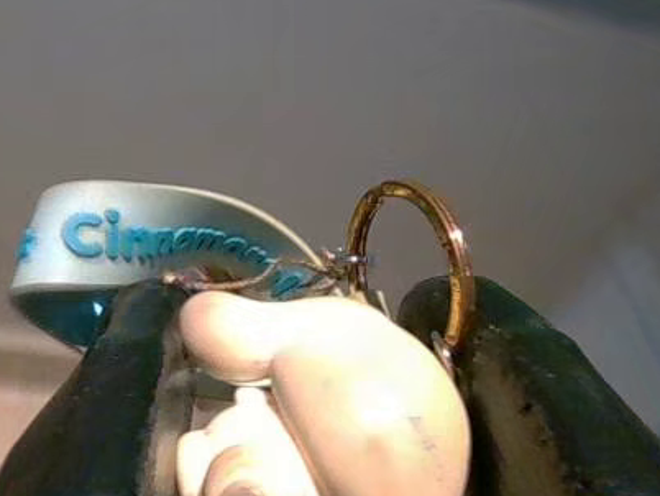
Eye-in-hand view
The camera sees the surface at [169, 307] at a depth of 8 cm.
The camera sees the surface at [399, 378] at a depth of 7 cm.
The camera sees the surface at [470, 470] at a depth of 8 cm.
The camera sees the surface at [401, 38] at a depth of 51 cm.
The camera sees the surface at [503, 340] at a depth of 8 cm.
